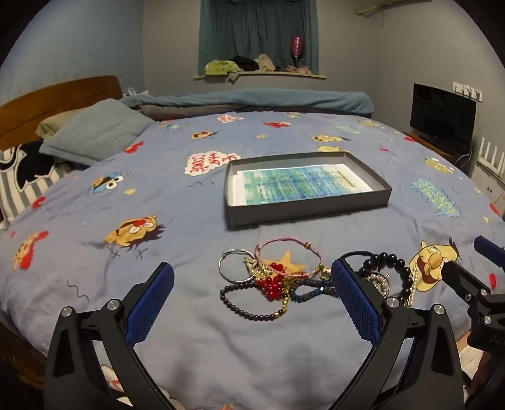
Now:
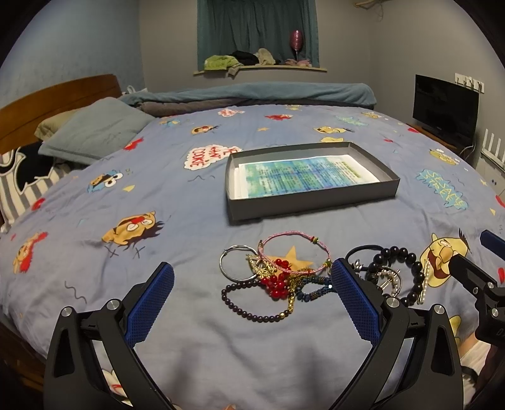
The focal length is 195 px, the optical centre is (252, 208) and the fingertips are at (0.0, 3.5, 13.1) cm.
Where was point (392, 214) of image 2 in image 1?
[384, 222]
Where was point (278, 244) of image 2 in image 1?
[274, 248]
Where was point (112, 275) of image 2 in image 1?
[114, 274]
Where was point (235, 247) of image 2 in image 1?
[234, 251]
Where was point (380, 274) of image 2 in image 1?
[369, 278]
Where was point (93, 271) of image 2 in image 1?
[95, 271]
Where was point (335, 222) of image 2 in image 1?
[329, 229]
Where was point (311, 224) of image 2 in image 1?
[306, 231]
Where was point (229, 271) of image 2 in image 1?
[227, 272]
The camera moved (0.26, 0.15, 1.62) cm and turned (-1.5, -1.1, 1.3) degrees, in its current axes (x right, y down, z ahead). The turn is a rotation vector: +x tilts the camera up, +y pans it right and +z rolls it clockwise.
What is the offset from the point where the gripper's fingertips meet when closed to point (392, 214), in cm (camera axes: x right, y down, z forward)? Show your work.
Match in image 1: (384, 222)
Lens distortion: too large to triangulate
Depth ~ 24.7 cm
Right of the camera ~ 22.0 cm
Down from the camera ~ 1.0 cm
From the fingertips = (right, down, depth) - fingertips = (22.0, 1.0, 24.7) - (0.0, 3.5, 13.1) = (22.0, -2.5, 11.6) cm
Between the fingers? no
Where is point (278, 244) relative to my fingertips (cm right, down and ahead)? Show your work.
Match in image 1: (274, 248)
Lens distortion: small
Corrected for the turn = (274, 248) rotated by (1.5, 1.1, -1.3) degrees = (279, 242)
Parallax in y = 242 - 244 = -2 px, too small to triangulate
Depth ~ 23.6 cm
Right of the camera = (x - centre x) * depth / focal length = (278 - 252) * 23.6 / 195 = 3.1 cm
Down from the camera = (y - centre y) * depth / focal length = (244 - 208) * 23.6 / 195 = 4.4 cm
From the fingertips = (right, down, depth) - fingertips = (3.1, 4.4, 23.6) - (0.0, 3.5, 13.1) = (3.1, 0.9, 10.5) cm
Between the fingers? no
